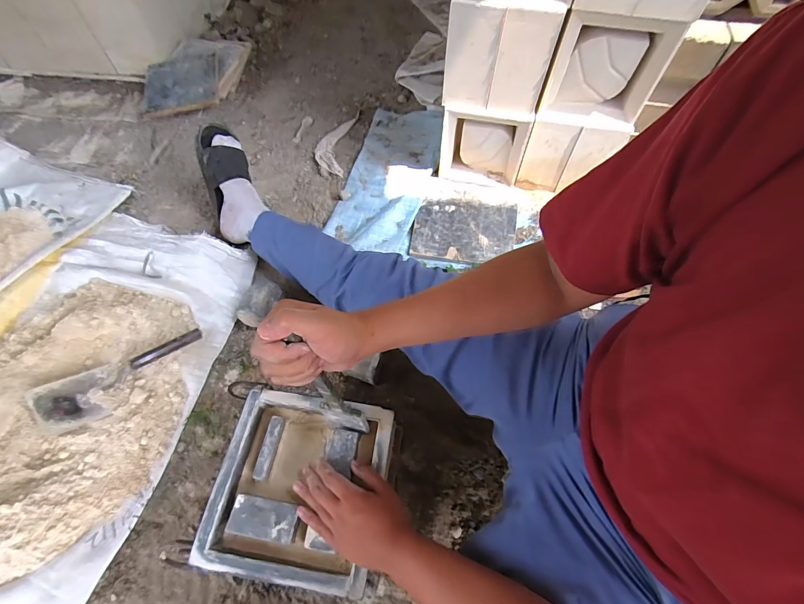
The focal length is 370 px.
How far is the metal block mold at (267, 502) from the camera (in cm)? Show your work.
Opposite edges: (317, 396), (280, 585)
Real size ~ 29.3 cm
Apparent size = sqrt((317 - 280)**2 + (585 - 396)**2) = 193 px
Depth = focal length * real size / apparent size = 370 * 29.3 / 193 = 56.2 cm
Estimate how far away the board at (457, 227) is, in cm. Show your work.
Opposite edges: (412, 225), (515, 237)
Real size ~ 25.9 cm
Apparent size = sqrt((515 - 412)**2 + (237 - 225)**2) = 104 px
Depth = focal length * real size / apparent size = 370 * 25.9 / 104 = 92.1 cm
